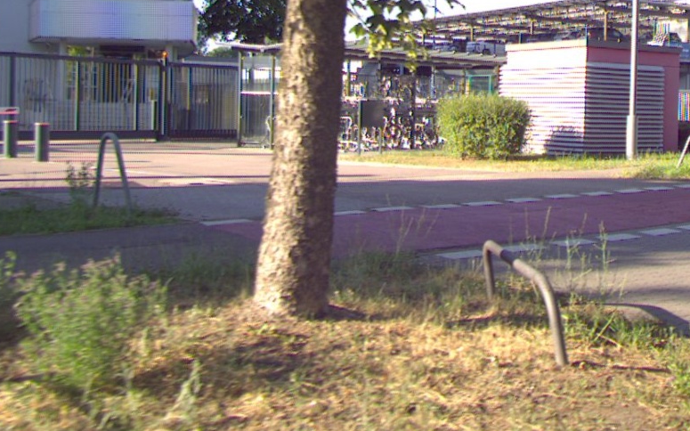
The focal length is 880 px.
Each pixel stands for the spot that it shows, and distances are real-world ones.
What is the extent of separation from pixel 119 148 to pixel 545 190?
5678 millimetres

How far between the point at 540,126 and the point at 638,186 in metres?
10.9

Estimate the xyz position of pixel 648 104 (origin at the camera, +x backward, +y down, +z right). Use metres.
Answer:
(-22.83, -2.81, 8.17)

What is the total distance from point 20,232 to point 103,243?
0.98 meters

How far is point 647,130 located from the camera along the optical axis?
22898 millimetres

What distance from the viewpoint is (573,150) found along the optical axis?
22.3 m

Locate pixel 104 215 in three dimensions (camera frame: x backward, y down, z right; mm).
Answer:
(-9573, -25, -2417)

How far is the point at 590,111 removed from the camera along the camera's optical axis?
21.9 metres

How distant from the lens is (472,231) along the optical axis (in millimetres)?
8659

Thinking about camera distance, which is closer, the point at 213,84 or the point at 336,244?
the point at 336,244

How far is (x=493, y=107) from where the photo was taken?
808 inches

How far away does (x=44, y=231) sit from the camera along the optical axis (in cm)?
869

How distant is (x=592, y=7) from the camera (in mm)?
61803

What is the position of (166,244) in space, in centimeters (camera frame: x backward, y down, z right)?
(-797, 22, -149)

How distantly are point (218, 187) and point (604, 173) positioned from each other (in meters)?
6.90

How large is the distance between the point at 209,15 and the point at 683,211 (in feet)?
159

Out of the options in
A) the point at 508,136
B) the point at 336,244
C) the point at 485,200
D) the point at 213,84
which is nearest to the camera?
the point at 336,244

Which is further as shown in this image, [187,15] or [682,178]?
[187,15]

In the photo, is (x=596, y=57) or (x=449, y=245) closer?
(x=449, y=245)

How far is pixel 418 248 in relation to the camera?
25.7 feet

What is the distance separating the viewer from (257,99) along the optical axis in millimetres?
31599

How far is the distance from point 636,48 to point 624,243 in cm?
1383

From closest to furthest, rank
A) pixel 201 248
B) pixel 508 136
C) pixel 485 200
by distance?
pixel 201 248, pixel 485 200, pixel 508 136
